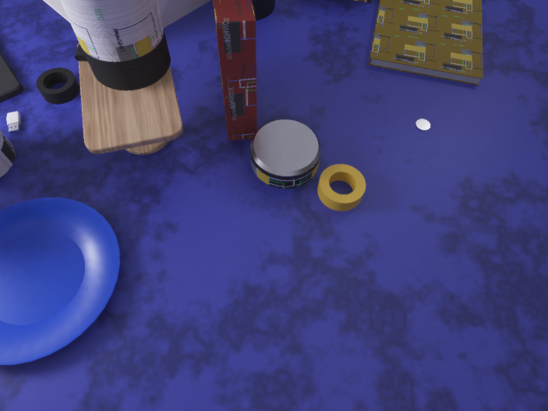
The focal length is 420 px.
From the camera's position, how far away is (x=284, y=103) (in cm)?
57.5

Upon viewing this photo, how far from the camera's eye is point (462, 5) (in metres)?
0.67

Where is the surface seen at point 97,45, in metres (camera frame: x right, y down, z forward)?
(-0.172, -0.156, 0.408)

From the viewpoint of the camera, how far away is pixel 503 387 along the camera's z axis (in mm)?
403

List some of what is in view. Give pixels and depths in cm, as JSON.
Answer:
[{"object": "book", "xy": [429, 26], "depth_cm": 64.3}, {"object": "can", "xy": [284, 154], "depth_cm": 48.9}, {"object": "plate", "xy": [34, 279], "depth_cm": 43.8}]

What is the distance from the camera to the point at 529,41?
0.65 meters

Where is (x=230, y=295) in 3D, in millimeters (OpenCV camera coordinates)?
(-46, 94, 440)

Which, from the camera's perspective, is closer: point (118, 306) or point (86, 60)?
point (118, 306)

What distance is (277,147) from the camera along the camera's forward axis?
49.3 centimetres

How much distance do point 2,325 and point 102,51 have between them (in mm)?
288

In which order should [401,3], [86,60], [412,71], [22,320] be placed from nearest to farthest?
[22,320]
[86,60]
[412,71]
[401,3]

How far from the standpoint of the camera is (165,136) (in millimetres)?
429

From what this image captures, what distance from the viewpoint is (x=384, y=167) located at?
527 mm

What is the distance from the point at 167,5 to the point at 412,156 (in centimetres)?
41.9

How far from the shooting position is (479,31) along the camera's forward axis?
0.64m

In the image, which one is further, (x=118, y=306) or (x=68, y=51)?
(x=68, y=51)

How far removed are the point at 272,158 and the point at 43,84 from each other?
0.33 metres

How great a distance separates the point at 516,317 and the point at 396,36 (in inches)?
16.69
